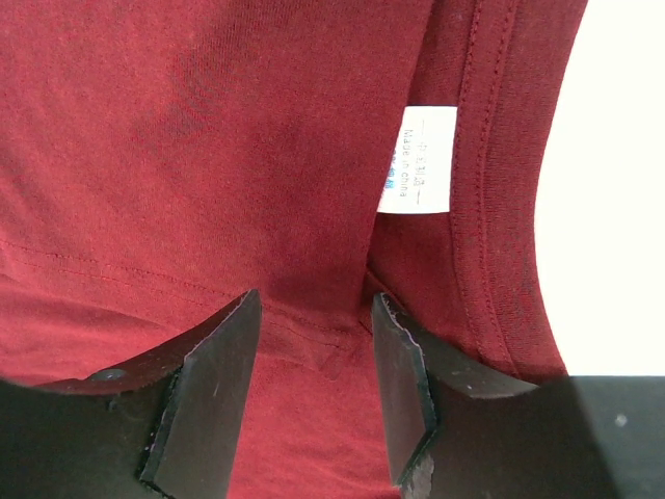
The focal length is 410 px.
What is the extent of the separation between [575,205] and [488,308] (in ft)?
0.139

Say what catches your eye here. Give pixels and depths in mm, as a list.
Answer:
- white neck label [421, 158]: 118 mm

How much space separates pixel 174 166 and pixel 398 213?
7.6cm

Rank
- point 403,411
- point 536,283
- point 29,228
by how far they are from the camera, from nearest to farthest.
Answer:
point 403,411
point 536,283
point 29,228

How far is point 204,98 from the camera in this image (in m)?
0.123

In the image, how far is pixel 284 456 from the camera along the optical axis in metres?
0.210

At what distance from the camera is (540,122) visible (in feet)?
0.349

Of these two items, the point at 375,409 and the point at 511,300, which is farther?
the point at 375,409

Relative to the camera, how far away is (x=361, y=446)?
192 mm

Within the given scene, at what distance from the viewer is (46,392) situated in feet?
0.134

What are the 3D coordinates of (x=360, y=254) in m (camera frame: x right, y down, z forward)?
(0.009, -0.001, 0.135)

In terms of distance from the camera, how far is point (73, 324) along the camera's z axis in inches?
7.46

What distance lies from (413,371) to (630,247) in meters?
0.086

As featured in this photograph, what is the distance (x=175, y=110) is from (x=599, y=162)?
0.409 feet

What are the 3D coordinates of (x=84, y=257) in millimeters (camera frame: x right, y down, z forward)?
(-103, 1, 167)

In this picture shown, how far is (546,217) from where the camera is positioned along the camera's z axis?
0.394ft

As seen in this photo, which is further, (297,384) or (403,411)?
(297,384)

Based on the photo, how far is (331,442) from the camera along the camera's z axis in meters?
0.195
